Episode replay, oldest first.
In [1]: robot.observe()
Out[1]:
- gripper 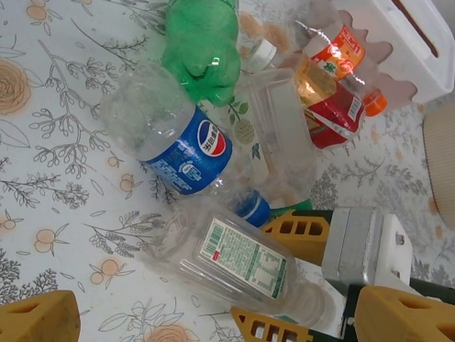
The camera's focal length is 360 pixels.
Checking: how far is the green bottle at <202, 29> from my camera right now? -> 268 mm.
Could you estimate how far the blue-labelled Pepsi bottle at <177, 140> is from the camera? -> 236 mm.
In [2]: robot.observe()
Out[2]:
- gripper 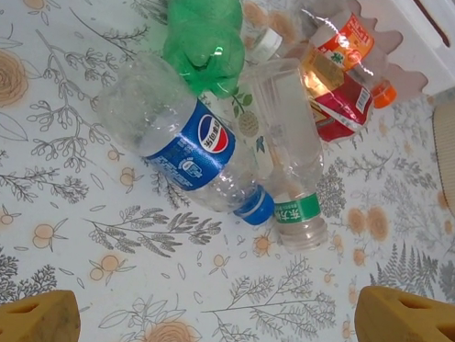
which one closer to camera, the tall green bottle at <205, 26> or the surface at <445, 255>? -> The tall green bottle at <205, 26>.
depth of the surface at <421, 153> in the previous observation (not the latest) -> 568 mm.
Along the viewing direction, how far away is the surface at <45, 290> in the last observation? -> 216 mm.
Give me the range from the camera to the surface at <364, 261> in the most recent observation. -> 406 mm.
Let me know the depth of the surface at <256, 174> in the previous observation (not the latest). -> 306 mm.
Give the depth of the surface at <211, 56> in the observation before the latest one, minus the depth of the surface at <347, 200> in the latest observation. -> -152 mm.
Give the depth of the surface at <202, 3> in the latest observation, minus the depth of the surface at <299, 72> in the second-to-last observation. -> -71 mm.
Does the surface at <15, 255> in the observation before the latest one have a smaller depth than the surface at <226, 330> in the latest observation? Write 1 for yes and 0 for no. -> 1
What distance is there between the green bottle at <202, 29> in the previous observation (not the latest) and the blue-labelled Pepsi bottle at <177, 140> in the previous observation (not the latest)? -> 92 mm.
